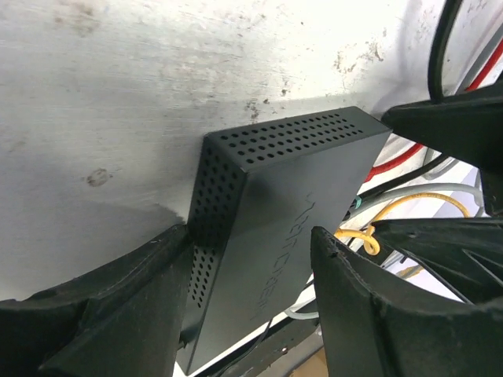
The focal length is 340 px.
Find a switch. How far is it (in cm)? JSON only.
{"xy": [283, 220], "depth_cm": 15.1}
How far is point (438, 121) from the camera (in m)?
0.187
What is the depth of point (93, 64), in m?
0.083
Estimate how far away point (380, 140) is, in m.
0.171
